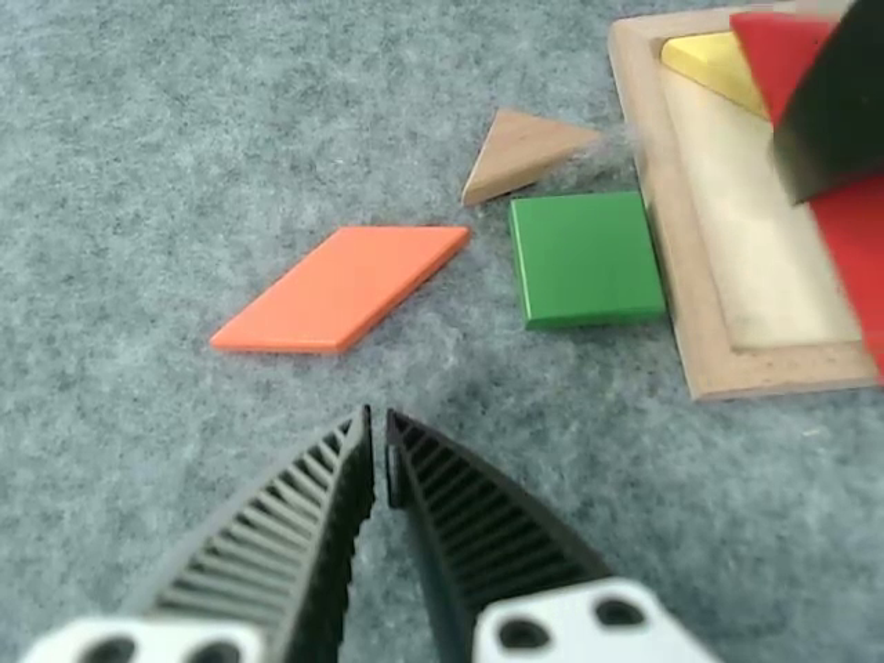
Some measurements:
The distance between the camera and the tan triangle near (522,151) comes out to 17.3 cm.
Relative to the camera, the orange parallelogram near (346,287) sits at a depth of 15.8 cm.
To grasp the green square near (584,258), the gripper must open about 3.4 cm.
